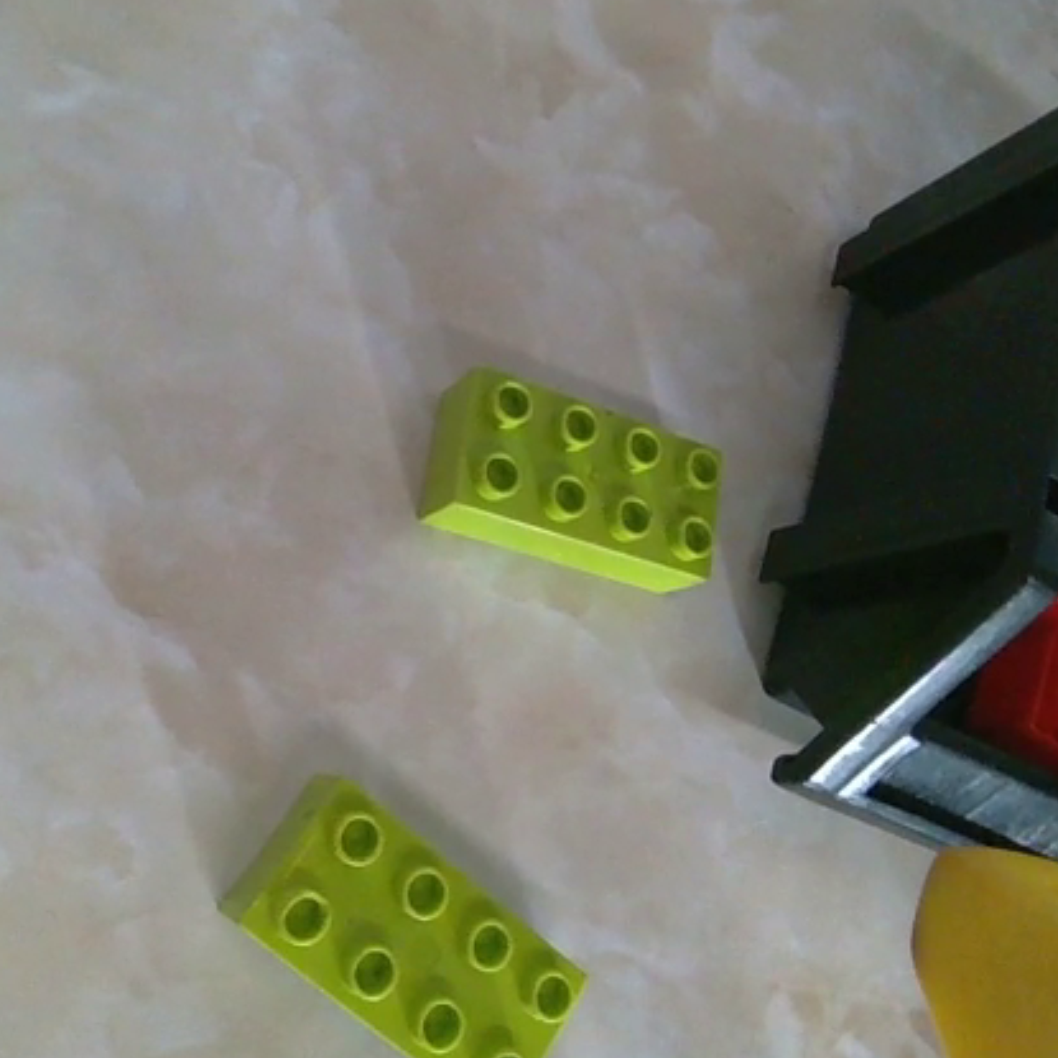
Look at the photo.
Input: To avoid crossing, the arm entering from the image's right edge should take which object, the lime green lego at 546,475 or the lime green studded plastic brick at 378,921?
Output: the lime green lego
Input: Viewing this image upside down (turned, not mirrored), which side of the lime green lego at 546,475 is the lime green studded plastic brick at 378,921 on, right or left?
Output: right
